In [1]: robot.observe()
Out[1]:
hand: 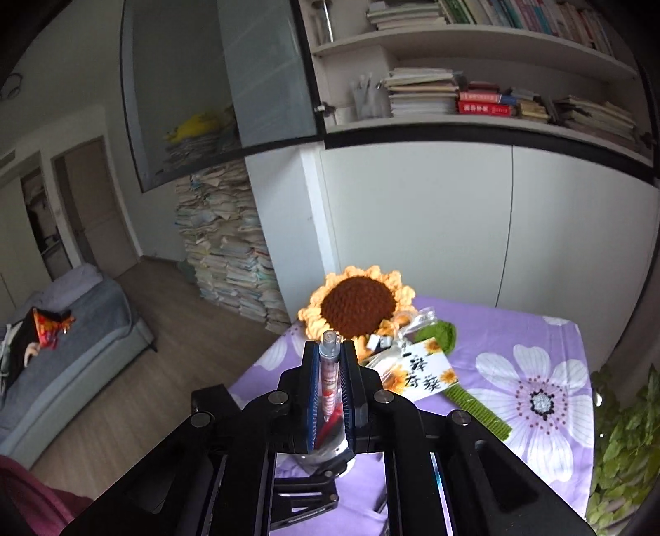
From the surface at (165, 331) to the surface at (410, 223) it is 159.3 centimeters.
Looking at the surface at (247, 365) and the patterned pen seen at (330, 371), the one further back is the surface at (247, 365).
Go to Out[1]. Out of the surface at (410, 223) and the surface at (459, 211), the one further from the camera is the surface at (410, 223).
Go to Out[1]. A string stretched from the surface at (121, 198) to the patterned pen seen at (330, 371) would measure 405.2 centimeters.
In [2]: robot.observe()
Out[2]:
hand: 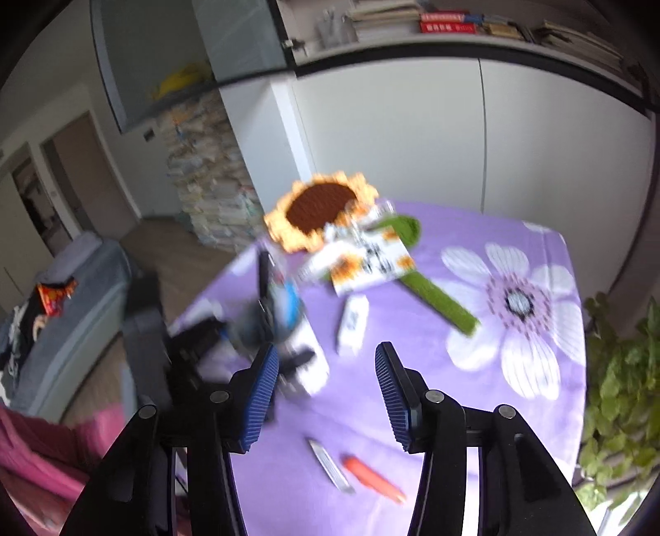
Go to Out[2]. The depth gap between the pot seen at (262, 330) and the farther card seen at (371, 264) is 13.1 centimeters.
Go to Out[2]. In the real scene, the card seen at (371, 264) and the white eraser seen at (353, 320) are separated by 8.4 centimeters, point to point.
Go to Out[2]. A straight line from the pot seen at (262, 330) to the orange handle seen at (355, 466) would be 14.6 centimeters long.
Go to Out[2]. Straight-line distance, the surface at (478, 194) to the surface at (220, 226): 133.0 centimeters.
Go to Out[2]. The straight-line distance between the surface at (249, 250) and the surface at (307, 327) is 32.7 centimeters.
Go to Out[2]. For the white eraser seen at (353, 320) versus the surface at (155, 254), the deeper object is the surface at (155, 254).
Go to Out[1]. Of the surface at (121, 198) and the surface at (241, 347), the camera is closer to the surface at (241, 347).
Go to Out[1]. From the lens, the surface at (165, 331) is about 142.1 centimeters away.
